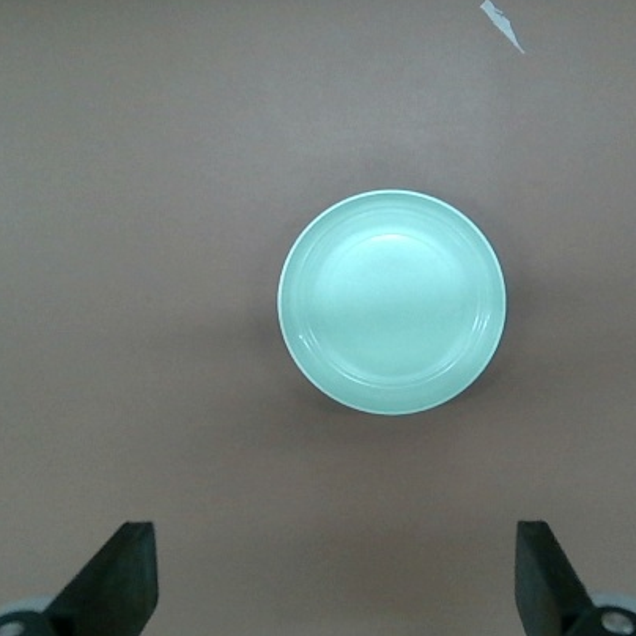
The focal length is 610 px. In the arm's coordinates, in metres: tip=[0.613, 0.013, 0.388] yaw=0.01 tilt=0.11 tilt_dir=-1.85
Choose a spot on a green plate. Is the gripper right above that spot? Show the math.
Green plate: at (391, 296)
Where the gripper would land: (378, 291)
Gap right in the picture ~ 0.012 m
Gap up in the picture ~ -0.005 m
Picture right, in the arm's axes = (cos(yaw), sin(yaw)) = (cos(0.01), sin(0.01)) = (1.000, 0.010)
Picture up, in the arm's axes = (-sin(yaw), cos(yaw)) = (-0.010, 1.000)
Move = gap right * picture right + gap up * picture up = 0.012 * (1.000, 0.010) + (-0.005) * (-0.010, 1.000) = (0.012, -0.005) m
New position = tip + move = (0.613, 0.013) + (0.012, -0.005) = (0.625, 0.008) m
Length of the move = sqrt(0.012**2 + (-0.005)**2) = 0.013 m
Lined up (within 0.02 m)? 0.013 < 0.02, so yes
